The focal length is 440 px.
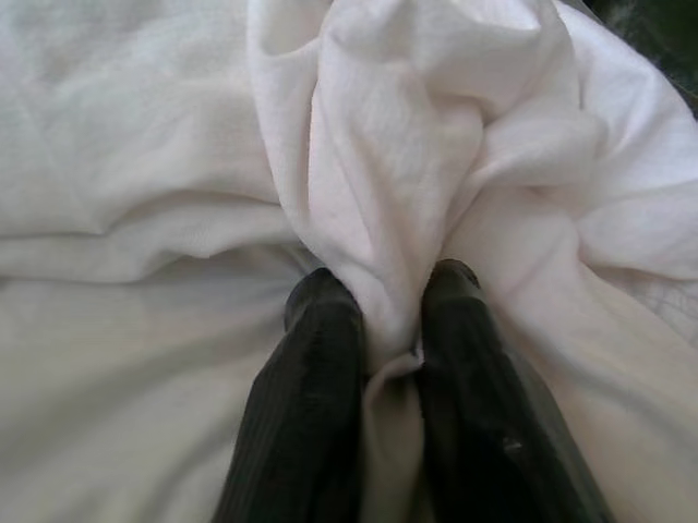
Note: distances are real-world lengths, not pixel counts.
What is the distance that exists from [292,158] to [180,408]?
0.049 m

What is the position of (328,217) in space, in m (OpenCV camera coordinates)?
(-0.003, -0.006, 0.073)

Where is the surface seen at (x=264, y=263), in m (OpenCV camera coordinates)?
(-0.017, 0.001, 0.087)

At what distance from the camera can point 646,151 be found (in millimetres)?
114

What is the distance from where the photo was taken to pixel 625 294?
9.7 centimetres

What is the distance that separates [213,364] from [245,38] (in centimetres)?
6.4

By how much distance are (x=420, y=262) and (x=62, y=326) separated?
0.220ft

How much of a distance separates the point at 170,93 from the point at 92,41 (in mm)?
19

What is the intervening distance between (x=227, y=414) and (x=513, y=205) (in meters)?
0.078

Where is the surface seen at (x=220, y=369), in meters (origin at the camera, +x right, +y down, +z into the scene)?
(-0.026, 0.023, 0.088)

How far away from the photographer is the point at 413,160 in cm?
7.2

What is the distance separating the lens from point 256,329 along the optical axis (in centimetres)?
8.6

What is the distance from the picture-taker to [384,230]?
2.72 inches

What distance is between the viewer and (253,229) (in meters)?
0.079

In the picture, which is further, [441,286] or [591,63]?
[591,63]

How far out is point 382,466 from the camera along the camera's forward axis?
6.2 centimetres

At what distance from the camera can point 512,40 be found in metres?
0.084

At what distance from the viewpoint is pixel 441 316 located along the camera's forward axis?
66 mm

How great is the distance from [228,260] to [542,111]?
0.074m

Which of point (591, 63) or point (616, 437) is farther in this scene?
point (591, 63)
